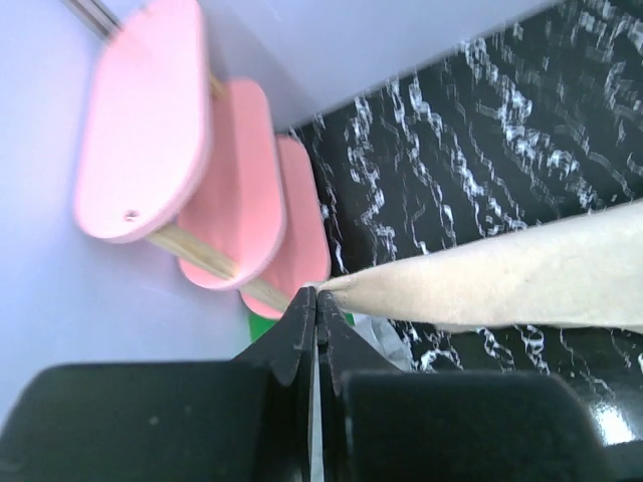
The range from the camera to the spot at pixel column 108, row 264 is 0.456 metres.
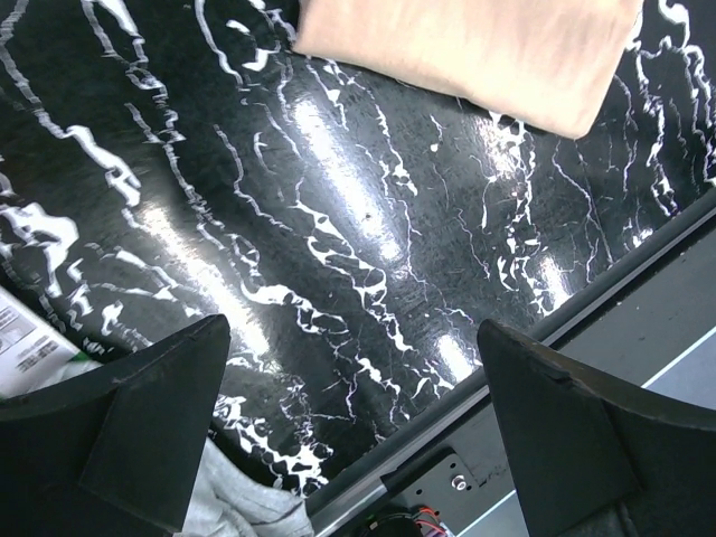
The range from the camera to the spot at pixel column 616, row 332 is 0.439 metres.
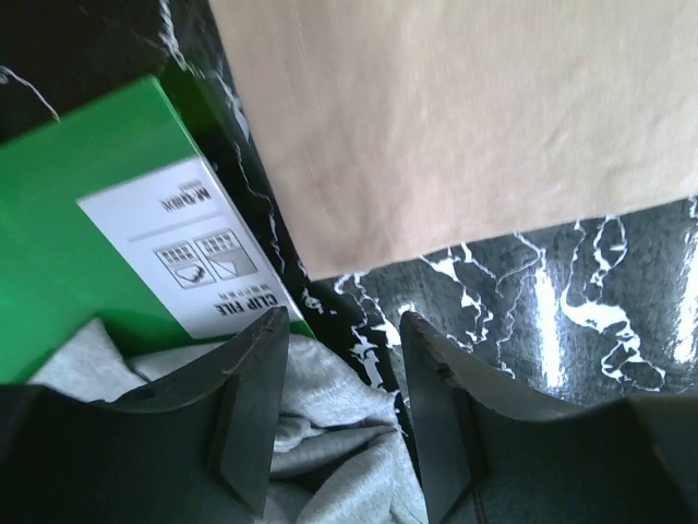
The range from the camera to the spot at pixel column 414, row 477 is 0.225 metres.
